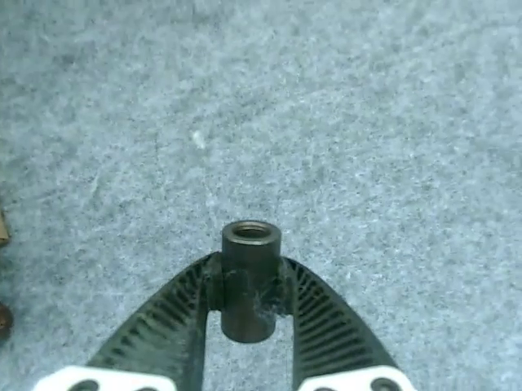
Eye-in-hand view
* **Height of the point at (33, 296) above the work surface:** 0 cm
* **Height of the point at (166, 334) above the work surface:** 8 cm
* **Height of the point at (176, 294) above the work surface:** 7 cm
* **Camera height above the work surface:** 17 cm
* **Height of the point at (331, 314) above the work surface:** 7 cm
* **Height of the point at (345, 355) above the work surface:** 8 cm
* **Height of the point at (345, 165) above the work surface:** 0 cm
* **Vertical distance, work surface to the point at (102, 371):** 10 cm
